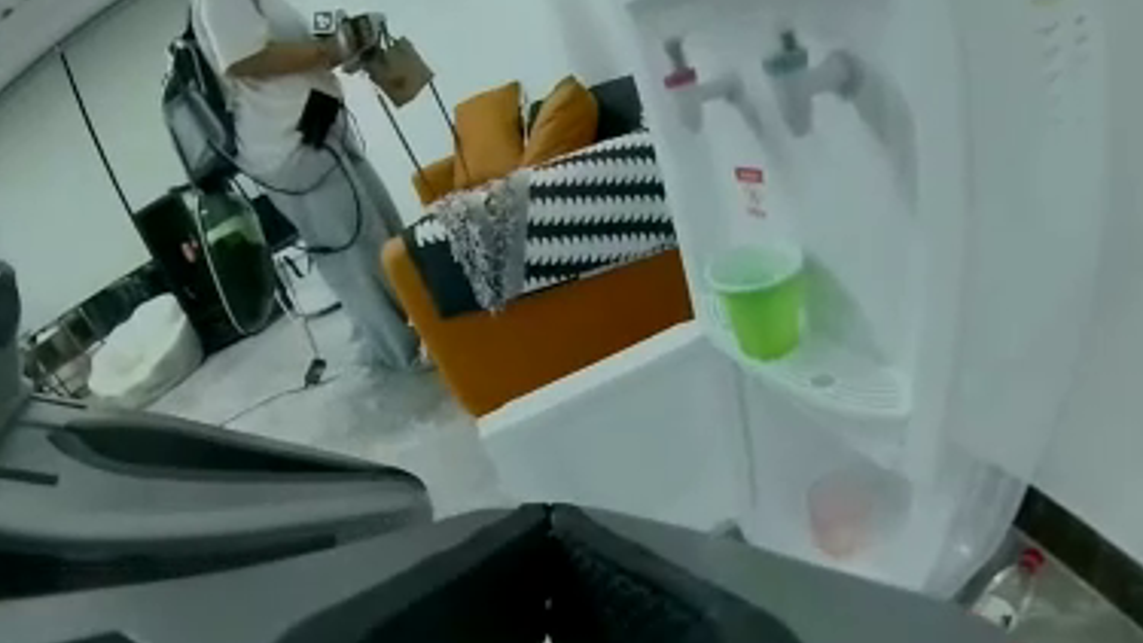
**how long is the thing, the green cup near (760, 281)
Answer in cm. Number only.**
8.7

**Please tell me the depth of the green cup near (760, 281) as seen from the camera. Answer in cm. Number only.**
33.1

